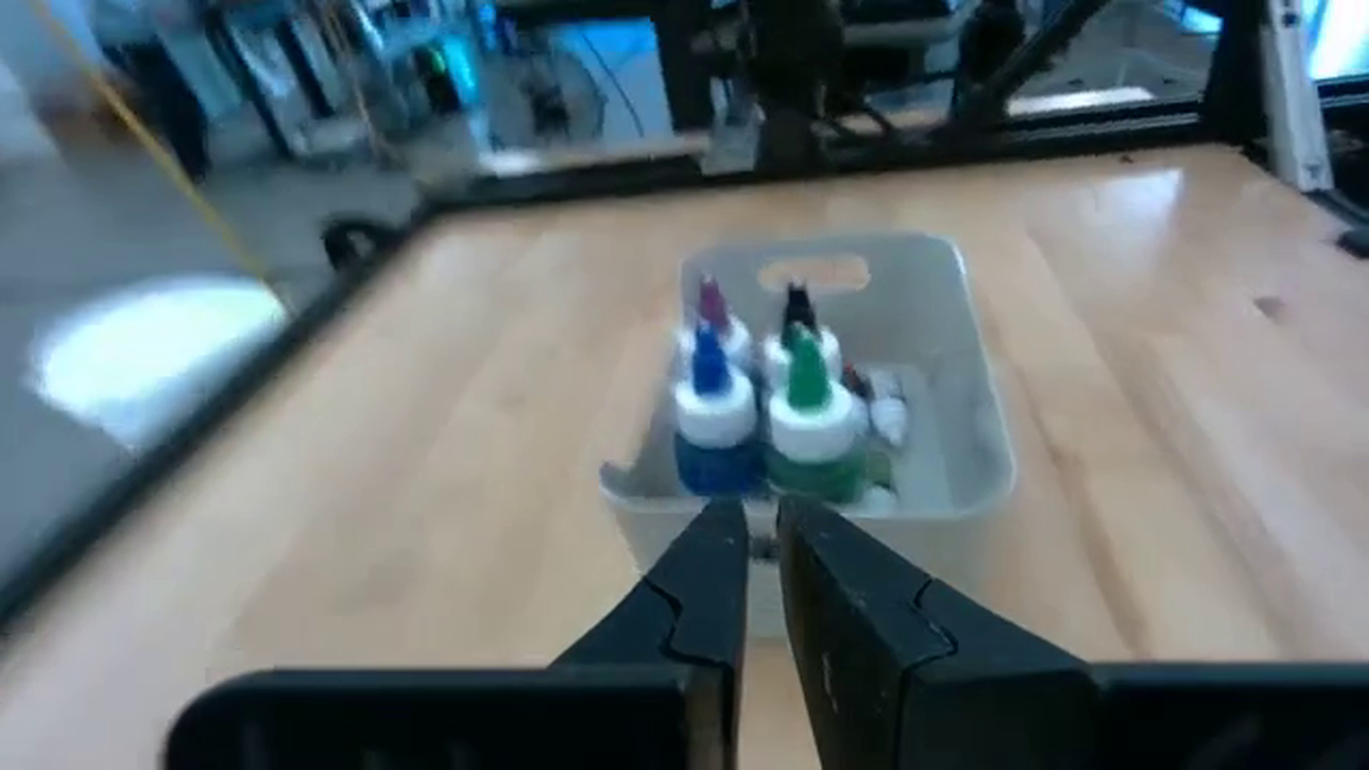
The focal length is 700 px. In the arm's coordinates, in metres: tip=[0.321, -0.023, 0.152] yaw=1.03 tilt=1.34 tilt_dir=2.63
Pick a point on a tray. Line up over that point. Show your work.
Tray: pixel (955, 366)
Where the gripper would land: below the image
Gap right in the image: about 0.096 m
Gap up in the image: about 0.184 m
Image right, in the arm's axes = (cos(yaw), sin(yaw)) = (cos(1.03), sin(1.03)) = (0.515, 0.857)
Image up, in the arm's axes = (-sin(yaw), cos(yaw)) = (-0.857, 0.515)
Move = gap right * image right + gap up * image up = 0.096 * (0.515, 0.857) + 0.184 * (-0.857, 0.515) = (-0.108, 0.177) m
Goal = tip + move = (0.321, -0.023) + (-0.108, 0.177) = (0.213, 0.154) m
Distance to move = sqrt((-0.108)^2 + 0.177^2) = 0.207 m
Already lined up (within 0.02 m)? 0.207 >= 0.02, so no
